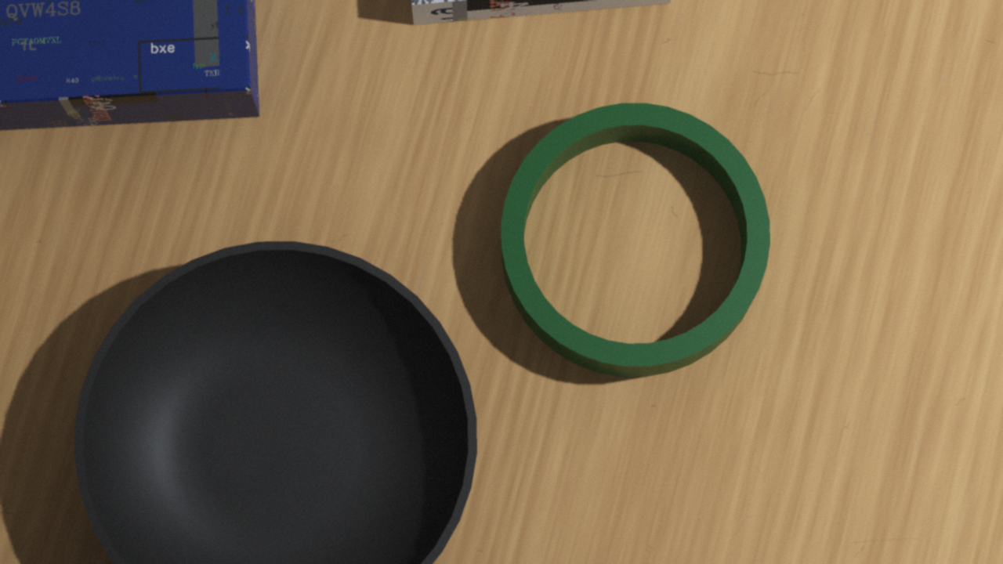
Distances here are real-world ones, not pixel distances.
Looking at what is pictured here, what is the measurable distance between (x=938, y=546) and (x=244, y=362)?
24.6 cm

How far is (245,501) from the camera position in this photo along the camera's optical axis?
0.95 m

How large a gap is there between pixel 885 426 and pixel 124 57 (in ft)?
0.95

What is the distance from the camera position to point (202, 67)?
0.94 metres

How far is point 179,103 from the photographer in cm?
94.9

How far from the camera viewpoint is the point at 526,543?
0.95 meters

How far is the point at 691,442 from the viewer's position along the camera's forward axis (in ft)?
3.13

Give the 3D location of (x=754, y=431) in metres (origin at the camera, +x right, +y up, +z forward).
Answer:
(0.087, -0.051, 0.955)

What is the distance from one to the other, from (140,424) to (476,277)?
0.414ft

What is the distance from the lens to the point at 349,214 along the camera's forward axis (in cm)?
96.8

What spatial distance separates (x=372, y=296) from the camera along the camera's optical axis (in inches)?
37.05

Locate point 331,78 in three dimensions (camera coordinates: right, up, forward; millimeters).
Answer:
(-60, 72, 977)

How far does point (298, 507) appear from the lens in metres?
0.94

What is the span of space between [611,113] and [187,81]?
0.14m

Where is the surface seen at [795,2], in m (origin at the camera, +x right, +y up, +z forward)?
(0.104, 0.099, 0.983)

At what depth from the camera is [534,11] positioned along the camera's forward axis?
977 mm

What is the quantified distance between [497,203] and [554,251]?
0.086 ft

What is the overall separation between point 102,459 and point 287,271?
0.09m
